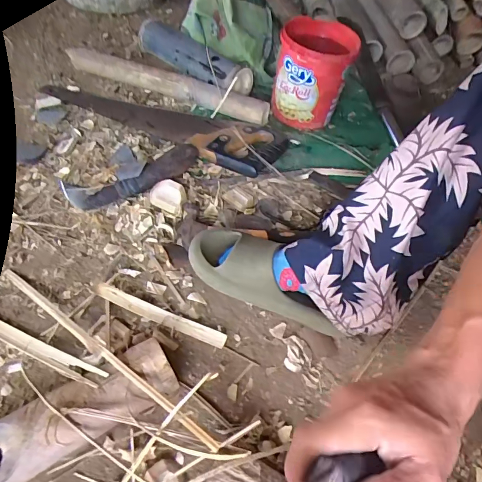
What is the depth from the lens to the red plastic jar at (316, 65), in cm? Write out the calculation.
Opposite edges: (307, 16), (307, 129)
Physical span across the view ≈ 22.1 cm
Apparent span = 129 - 16 = 113 px
Focal length ≈ 380 px
Depth = focal length × physical span / apparent span = 380 × 22.1 / 113 = 74.3 cm
